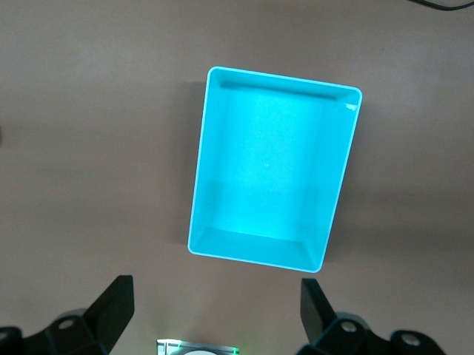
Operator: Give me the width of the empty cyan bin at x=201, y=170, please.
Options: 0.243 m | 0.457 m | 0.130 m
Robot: 0.243 m
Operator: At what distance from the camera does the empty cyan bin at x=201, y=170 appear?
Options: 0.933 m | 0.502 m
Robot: 0.502 m
